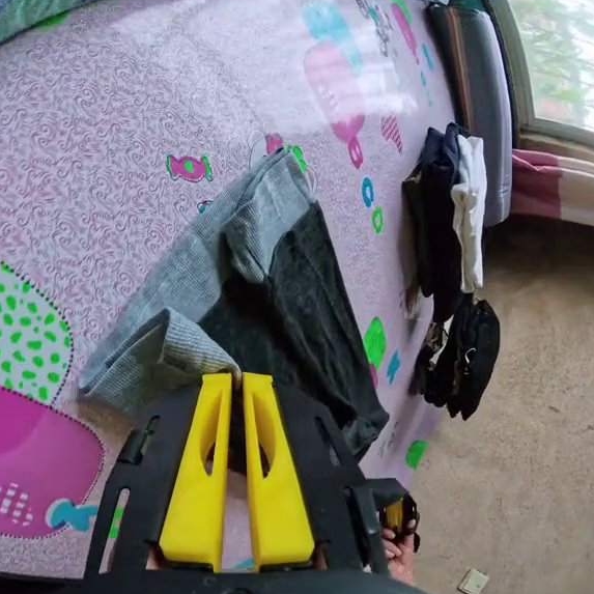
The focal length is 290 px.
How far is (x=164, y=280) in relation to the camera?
0.223m

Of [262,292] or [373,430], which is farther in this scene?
[373,430]

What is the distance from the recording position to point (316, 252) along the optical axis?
383mm

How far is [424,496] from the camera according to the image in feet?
3.551

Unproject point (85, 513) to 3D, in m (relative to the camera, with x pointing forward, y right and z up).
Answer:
(0.166, -0.192, -0.187)

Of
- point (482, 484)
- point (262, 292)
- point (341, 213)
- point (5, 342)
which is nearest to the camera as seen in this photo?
point (5, 342)

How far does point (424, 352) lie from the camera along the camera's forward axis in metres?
1.008

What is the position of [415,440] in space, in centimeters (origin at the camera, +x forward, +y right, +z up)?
(125.7, 60.3, -65.2)

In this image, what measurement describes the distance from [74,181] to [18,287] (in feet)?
0.270

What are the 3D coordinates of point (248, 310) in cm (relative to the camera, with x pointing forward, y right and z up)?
(29.8, -4.9, -1.3)

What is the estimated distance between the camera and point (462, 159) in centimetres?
59.8

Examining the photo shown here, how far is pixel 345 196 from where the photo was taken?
1.461 feet

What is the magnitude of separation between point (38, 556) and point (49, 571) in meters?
0.030

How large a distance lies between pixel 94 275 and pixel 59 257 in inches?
1.17

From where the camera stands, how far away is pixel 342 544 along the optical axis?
0.170 ft

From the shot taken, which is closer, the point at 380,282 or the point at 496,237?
the point at 380,282

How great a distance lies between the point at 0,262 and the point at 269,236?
0.228 metres

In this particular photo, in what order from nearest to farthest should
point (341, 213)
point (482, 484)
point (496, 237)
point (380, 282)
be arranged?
point (341, 213) < point (380, 282) < point (482, 484) < point (496, 237)

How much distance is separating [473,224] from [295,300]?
1.732ft

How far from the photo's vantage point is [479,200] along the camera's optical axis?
0.584 meters

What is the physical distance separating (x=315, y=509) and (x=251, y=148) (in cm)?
31.5

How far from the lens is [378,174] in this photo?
52.9 cm
